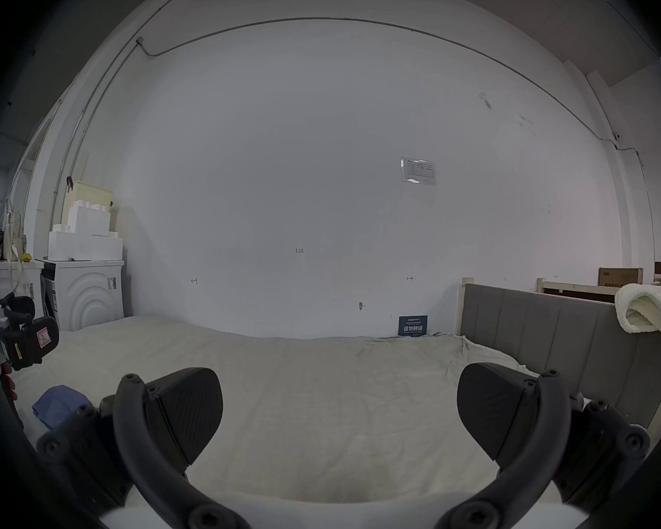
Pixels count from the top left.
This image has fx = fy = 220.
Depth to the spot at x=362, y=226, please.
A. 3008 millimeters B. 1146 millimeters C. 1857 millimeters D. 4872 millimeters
B.
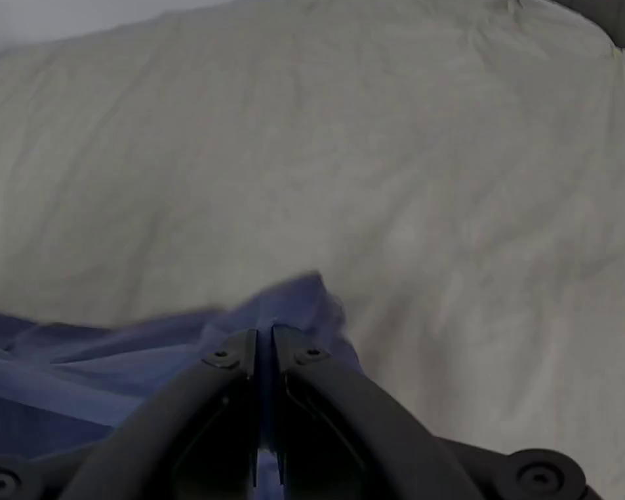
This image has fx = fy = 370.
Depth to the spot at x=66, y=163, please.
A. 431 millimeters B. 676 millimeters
A.
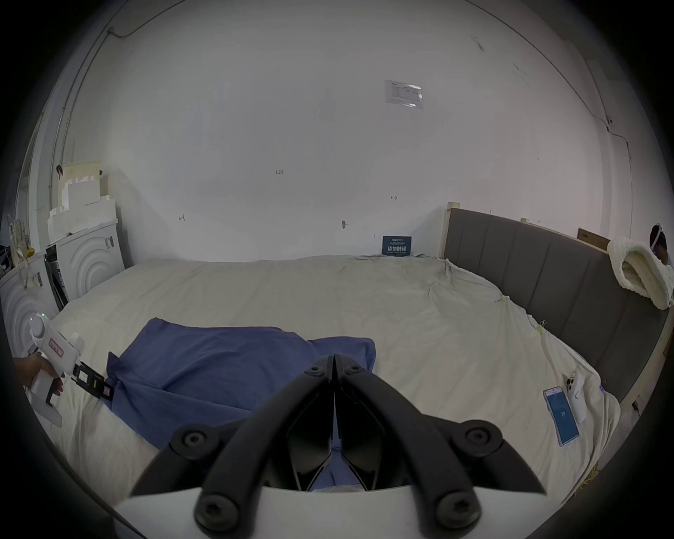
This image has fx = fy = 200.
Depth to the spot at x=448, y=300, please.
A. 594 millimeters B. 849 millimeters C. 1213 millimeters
A.
